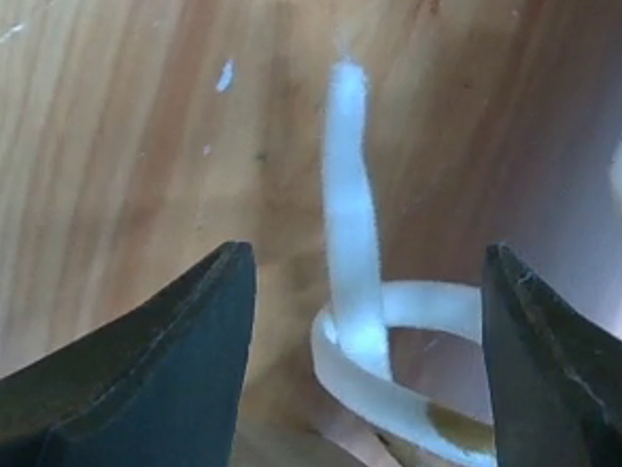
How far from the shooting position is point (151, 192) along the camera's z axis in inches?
6.40

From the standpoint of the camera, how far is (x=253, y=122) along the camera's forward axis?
176 millimetres

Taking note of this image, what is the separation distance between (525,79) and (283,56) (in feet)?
0.423

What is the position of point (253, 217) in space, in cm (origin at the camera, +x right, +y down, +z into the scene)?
(-1.3, -0.4, 19.2)

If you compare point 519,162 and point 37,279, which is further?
point 519,162

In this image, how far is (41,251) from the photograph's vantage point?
149mm

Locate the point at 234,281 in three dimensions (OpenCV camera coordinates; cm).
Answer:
(-1.2, 0.7, 13.3)

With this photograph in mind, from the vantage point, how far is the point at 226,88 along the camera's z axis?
0.165 metres

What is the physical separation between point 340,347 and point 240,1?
7.3 centimetres

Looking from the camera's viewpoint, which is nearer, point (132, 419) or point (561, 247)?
point (132, 419)

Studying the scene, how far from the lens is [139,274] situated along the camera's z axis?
17.1 cm

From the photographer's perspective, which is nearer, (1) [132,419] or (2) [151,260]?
(1) [132,419]

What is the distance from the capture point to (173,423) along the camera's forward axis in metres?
0.101

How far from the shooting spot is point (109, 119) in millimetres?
146

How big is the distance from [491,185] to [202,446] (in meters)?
0.198

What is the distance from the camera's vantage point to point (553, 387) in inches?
3.31
